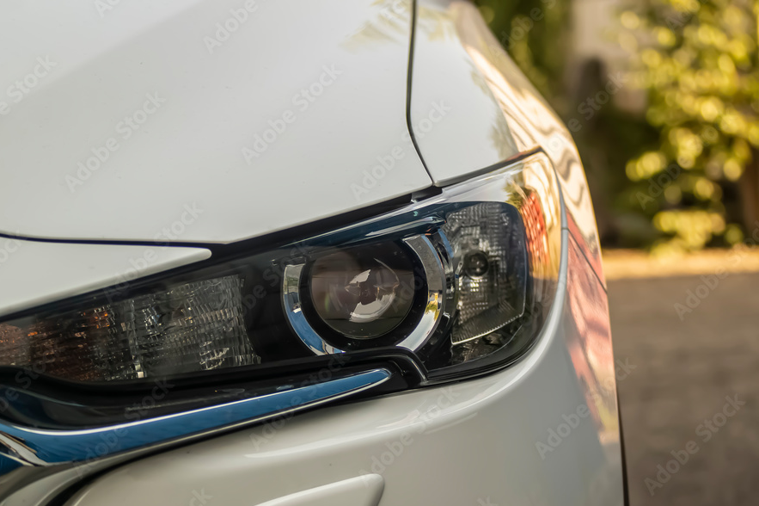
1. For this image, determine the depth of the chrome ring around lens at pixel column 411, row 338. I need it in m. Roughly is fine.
0.72 metres
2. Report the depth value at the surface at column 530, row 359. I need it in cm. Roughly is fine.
73 centimetres
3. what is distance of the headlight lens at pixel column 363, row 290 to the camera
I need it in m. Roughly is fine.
0.72 metres
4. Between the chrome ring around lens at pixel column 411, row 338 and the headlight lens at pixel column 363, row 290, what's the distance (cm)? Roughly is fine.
4 centimetres
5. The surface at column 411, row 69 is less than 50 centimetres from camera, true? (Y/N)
N
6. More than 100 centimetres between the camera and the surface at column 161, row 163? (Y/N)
N
